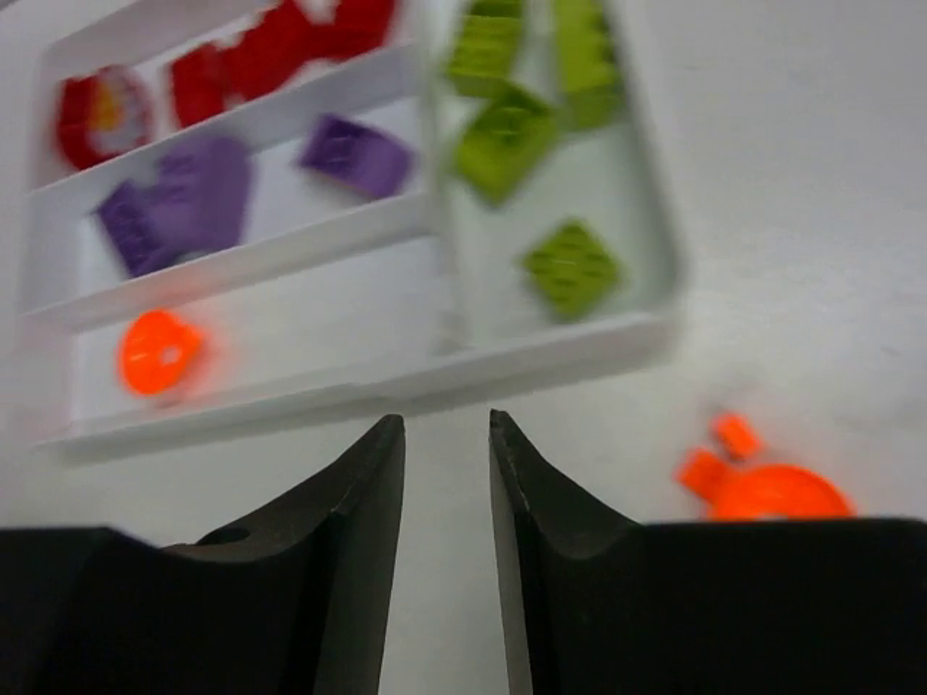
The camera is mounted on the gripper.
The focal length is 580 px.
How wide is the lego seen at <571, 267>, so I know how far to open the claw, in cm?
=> 3.1 cm
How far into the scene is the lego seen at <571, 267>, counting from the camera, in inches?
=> 9.1 in
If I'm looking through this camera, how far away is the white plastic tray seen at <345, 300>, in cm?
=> 28.9 cm
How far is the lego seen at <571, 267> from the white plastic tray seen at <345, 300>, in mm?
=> 118 mm
